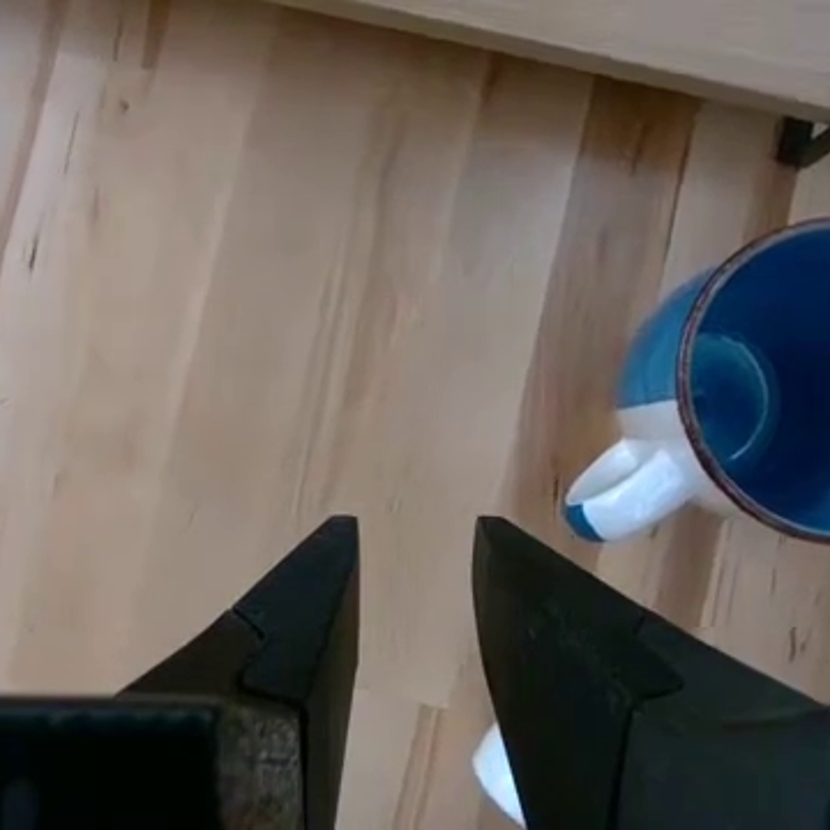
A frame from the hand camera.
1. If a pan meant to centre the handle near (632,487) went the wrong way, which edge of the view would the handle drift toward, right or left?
right
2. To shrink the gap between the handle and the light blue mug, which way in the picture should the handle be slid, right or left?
right
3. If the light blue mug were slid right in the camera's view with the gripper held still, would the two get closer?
no
